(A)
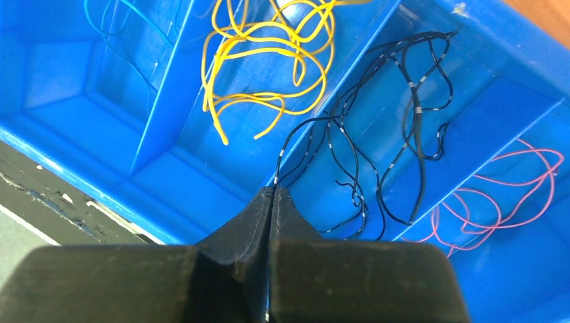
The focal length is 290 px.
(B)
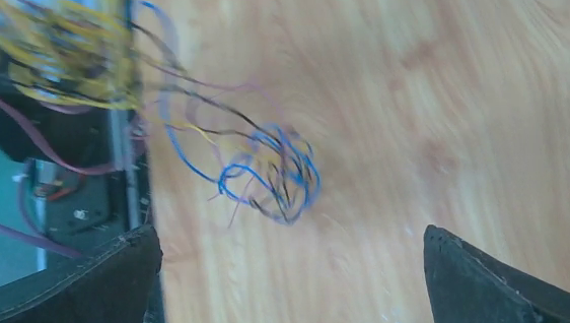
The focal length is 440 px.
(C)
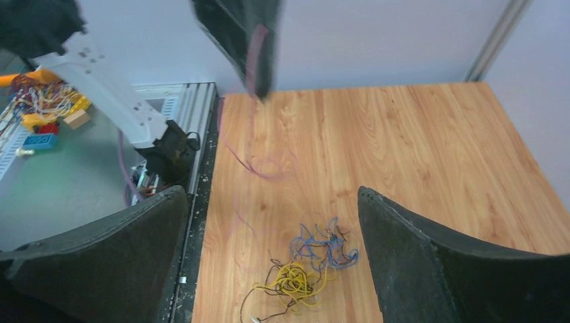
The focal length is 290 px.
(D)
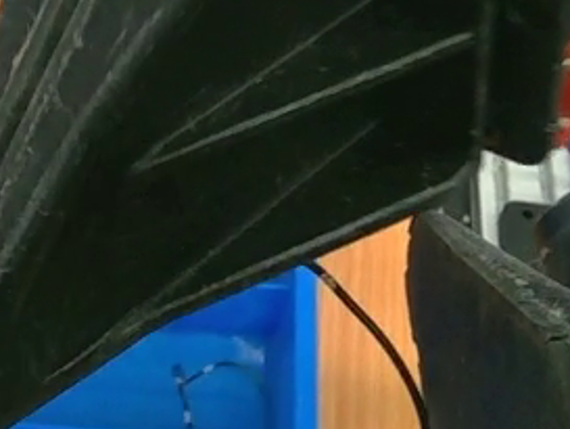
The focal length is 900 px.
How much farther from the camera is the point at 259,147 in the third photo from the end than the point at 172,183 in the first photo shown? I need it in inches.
6.9 in
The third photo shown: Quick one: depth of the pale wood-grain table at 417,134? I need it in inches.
26.8 in
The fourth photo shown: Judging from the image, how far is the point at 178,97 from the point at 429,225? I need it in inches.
2.1 in
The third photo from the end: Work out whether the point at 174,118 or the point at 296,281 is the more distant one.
The point at 174,118
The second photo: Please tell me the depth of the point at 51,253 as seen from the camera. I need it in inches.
19.1 in
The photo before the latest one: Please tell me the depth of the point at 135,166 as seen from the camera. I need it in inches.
26.4 in
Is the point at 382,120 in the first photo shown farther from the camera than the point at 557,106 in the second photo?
Nope
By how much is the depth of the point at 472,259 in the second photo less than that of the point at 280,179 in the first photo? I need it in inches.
5.2 in
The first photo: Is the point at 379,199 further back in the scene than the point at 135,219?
Yep
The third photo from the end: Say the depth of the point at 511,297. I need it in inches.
3.2 in
